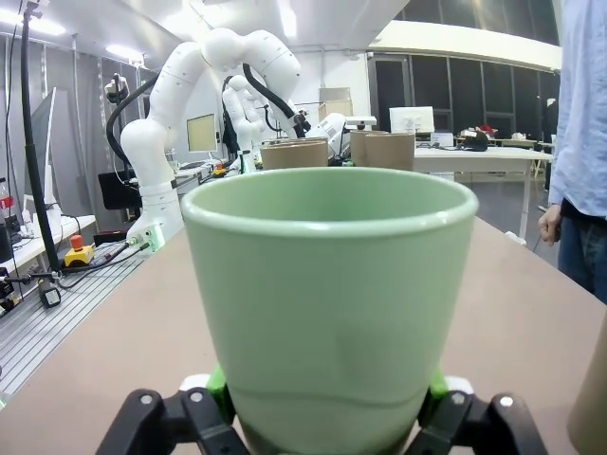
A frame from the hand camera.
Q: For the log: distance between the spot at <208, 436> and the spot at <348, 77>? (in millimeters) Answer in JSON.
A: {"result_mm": 6243}
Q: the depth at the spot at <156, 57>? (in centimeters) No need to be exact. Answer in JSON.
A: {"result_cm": 482}
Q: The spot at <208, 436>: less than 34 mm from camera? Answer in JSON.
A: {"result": false}
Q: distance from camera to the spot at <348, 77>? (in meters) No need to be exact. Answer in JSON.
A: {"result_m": 5.53}
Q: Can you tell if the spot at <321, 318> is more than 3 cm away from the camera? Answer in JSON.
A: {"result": true}
